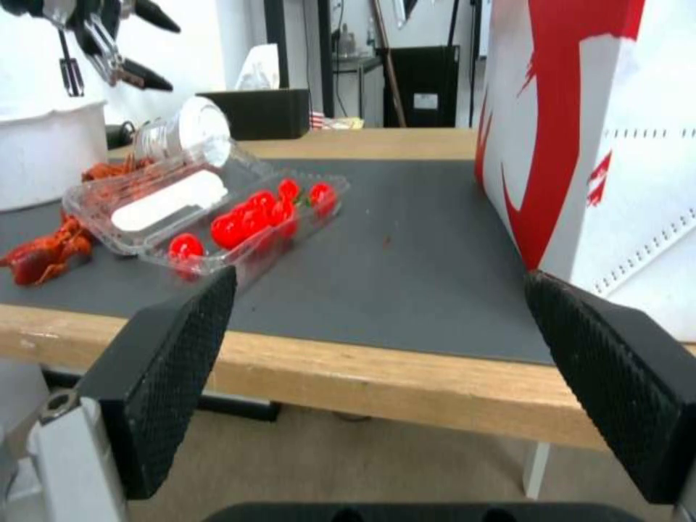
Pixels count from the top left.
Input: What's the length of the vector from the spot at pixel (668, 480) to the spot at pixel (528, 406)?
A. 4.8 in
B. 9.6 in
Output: A
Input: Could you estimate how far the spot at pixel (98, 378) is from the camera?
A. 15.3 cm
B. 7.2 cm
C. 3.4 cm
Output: B
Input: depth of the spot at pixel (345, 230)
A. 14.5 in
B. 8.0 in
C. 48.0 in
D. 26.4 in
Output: A
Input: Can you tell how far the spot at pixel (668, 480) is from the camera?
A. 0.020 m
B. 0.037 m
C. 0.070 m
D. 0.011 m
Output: C
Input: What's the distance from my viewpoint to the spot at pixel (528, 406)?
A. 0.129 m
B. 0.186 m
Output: B
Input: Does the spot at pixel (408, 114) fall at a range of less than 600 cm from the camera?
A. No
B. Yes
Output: B
